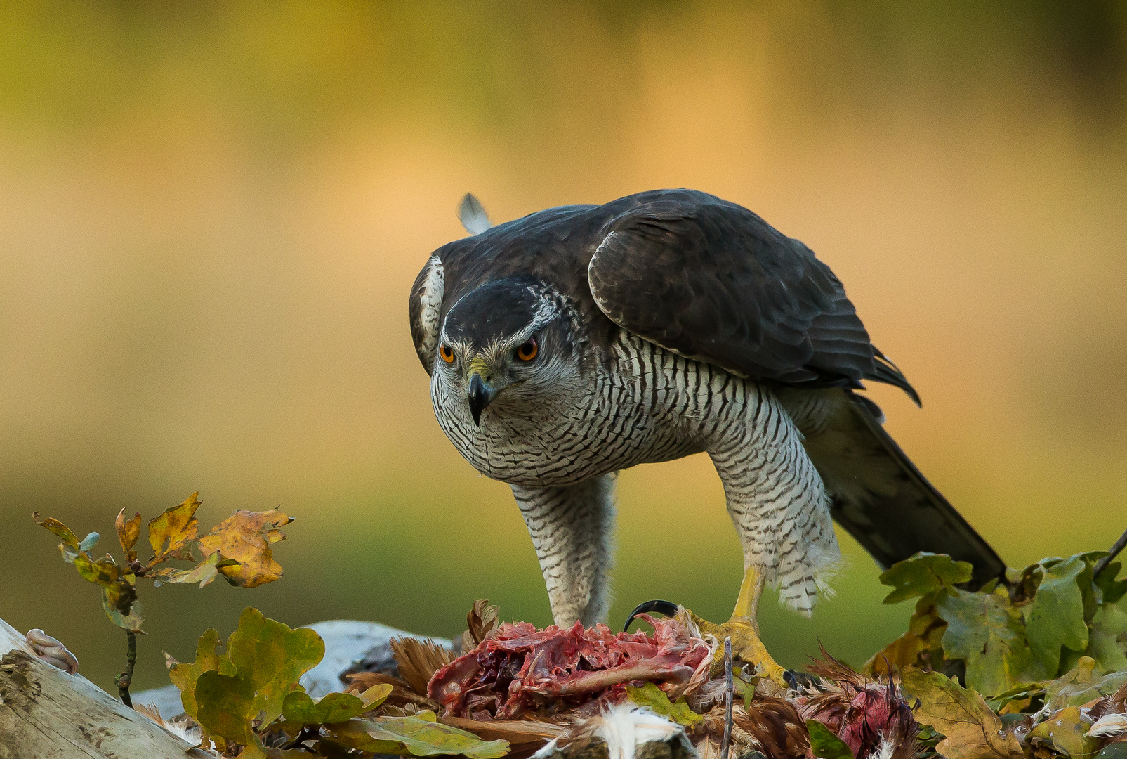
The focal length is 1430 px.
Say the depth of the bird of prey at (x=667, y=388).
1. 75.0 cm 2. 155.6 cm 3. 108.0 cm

3.

